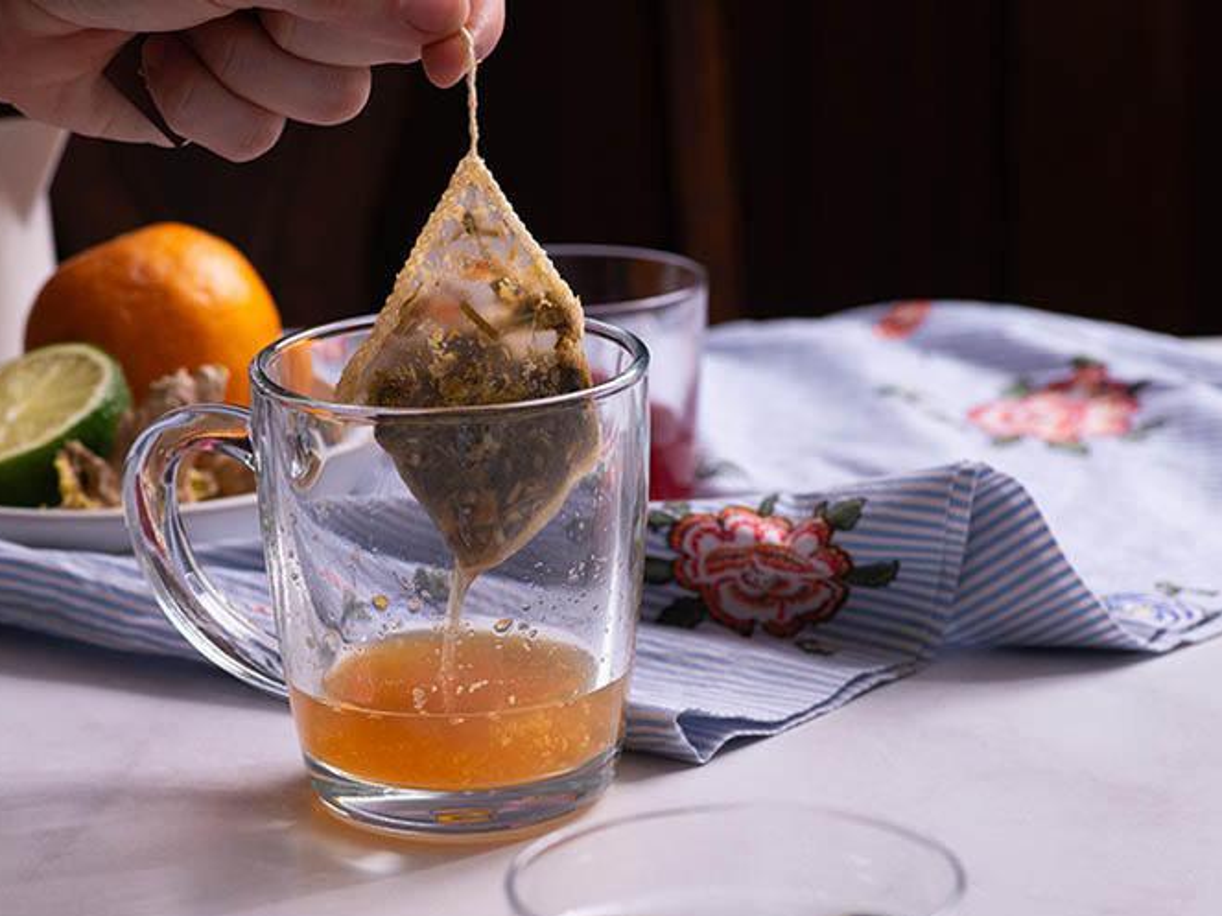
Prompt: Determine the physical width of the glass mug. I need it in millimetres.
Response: Looks like 114 millimetres.

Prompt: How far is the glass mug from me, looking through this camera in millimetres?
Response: 623 millimetres, roughly.

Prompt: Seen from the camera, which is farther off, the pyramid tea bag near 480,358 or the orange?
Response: That's the orange.

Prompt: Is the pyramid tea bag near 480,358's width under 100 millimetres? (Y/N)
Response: Y.

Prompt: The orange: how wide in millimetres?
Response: I'd estimate 72 millimetres.

